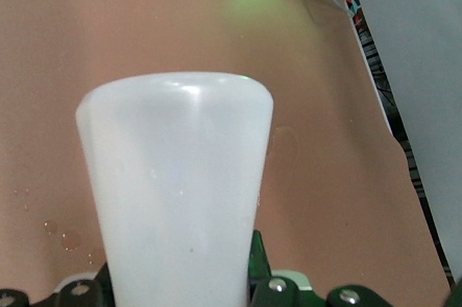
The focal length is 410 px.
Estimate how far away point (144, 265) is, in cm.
11.6
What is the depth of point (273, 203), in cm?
43.6
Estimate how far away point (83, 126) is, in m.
0.12
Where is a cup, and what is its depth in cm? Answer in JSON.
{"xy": [175, 141], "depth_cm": 11.2}
